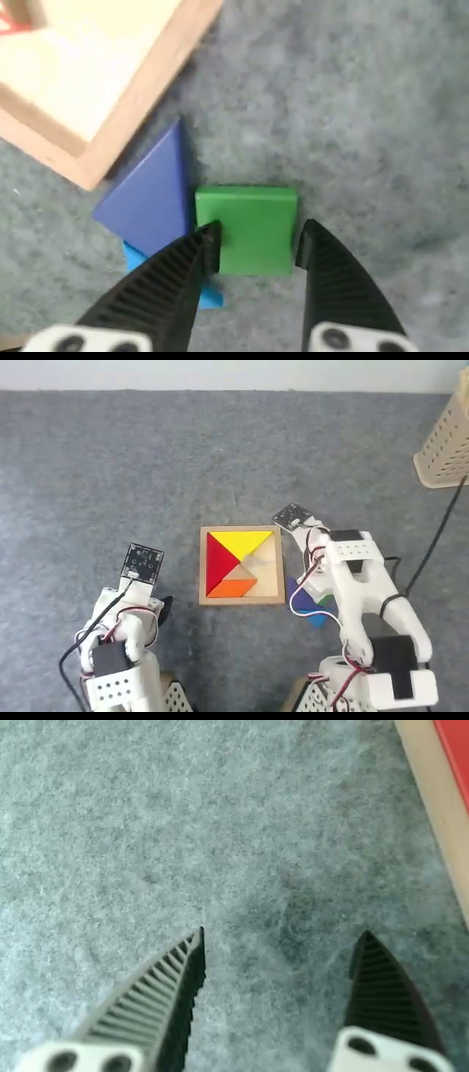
Input: Guess how far the green square at (253, 223) is from the lens.
Output: Around 11.4 centimeters.
Input: How much is the distance from the green square at (253, 223) to the dark blue triangle at (150, 201)?
Output: Around 3.5 centimeters.
Input: Estimate the distance between the camera and the surface at (214, 160).
Output: Around 11.2 centimeters.
